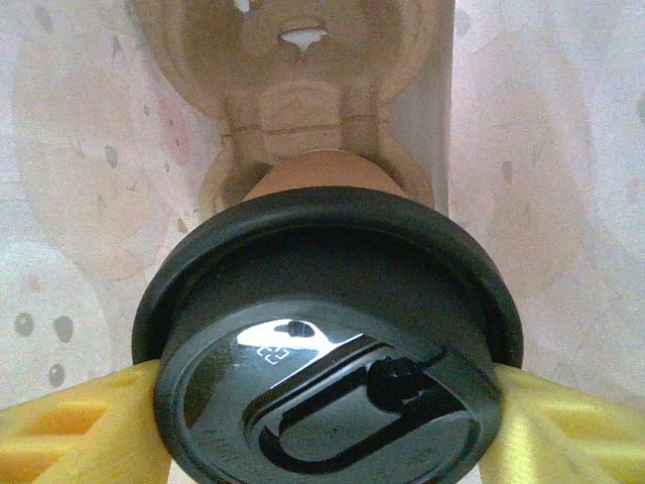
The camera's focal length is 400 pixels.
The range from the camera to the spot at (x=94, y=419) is 2.8 inches.
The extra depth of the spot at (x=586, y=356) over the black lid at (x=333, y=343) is 5.5 inches.
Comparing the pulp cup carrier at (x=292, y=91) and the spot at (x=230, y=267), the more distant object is the pulp cup carrier at (x=292, y=91).
